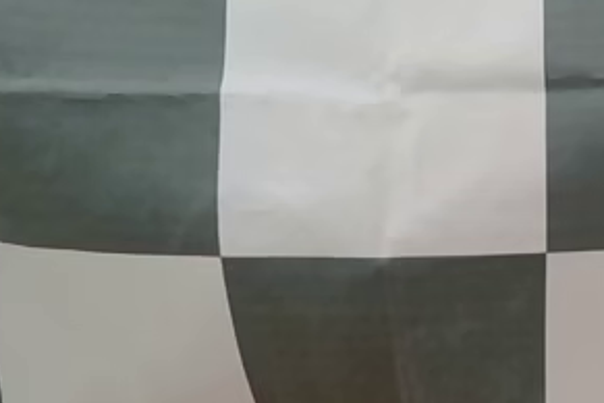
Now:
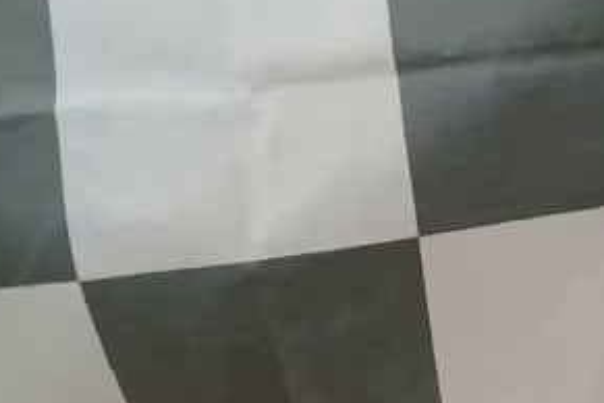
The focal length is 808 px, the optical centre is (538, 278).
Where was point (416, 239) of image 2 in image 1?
[543, 255]
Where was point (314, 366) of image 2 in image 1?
[427, 367]
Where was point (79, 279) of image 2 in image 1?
[221, 255]
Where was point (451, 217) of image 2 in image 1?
[581, 237]
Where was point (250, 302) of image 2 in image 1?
[376, 297]
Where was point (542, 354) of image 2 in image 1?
out of view
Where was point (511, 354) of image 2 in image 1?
out of view
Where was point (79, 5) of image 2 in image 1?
out of view
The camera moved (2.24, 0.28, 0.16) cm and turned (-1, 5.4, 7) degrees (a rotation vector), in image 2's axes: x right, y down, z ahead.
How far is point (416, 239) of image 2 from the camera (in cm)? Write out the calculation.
Match in image 1: (543, 255)
Lens distortion: small
Corrected for the turn = (543, 255) rotated by (1, -5.4, -7) degrees = (463, 245)
Disparity in x = 463 - 416 = 47 px
Pixels from centre = 463 - 538 = -75 px
Depth = (focal length * move right - pixels from centre * move ahead) / disparity = (808 * 2.24 - (-75) * 0.16) / 47 = (1809.92 - (-12)) / 47 = 1821.92 / 47 = 38.8 cm
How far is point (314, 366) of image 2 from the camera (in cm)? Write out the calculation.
Match in image 1: (427, 367)
Lens distortion: small
Corrected for the turn = (427, 367) rotated by (1, -5.4, -7) degrees = (360, 372)
Disparity in x = 360 - 314 = 46 px
Pixels from centre = 360 - 538 = -178 px
Depth = (focal length * move right - pixels from centre * move ahead) / disparity = (808 * 2.24 - (-178) * 0.16) / 46 = (1809.92 - (-28.48)) / 46 = 1838.4 / 46 = 40.0 cm
